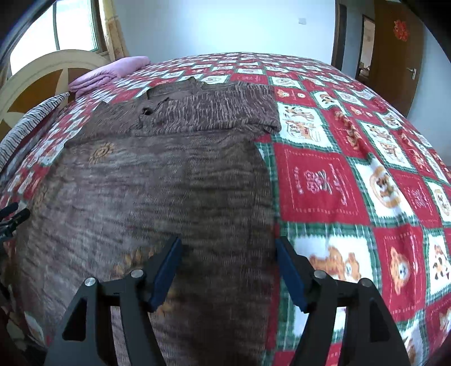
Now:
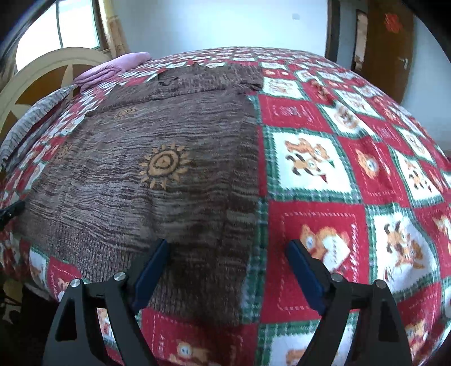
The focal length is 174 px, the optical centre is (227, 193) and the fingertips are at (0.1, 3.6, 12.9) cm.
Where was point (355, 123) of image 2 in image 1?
[396, 201]
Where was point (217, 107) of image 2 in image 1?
[214, 178]
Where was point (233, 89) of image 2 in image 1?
[239, 139]
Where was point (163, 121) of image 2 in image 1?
[139, 193]
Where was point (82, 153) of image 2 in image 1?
[55, 214]
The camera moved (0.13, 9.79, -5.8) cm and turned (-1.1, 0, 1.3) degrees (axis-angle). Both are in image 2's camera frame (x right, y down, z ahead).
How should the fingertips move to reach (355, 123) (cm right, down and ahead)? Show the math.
In image 1: (396, 201)
Lens distortion: too large to triangulate
Depth ~ 17.5 cm
Right of the camera ~ 17.6 cm
Down from the camera ~ -9.7 cm
Offset = (right, down, depth) - fingertips = (17.6, -9.7, 17.5) - (0.1, 3.6, 12.9) = (17.5, -13.3, 4.6) cm
Between the fingers? no
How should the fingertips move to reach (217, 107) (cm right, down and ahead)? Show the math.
In image 1: (214, 178)
Lens distortion: too large to triangulate
Depth ~ 21.4 cm
Right of the camera ~ -1.3 cm
Down from the camera ~ -11.6 cm
Offset = (right, down, depth) - fingertips = (-1.3, -11.6, 21.4) - (0.1, 3.6, 12.9) = (-1.4, -15.2, 8.5) cm
Between the fingers? no
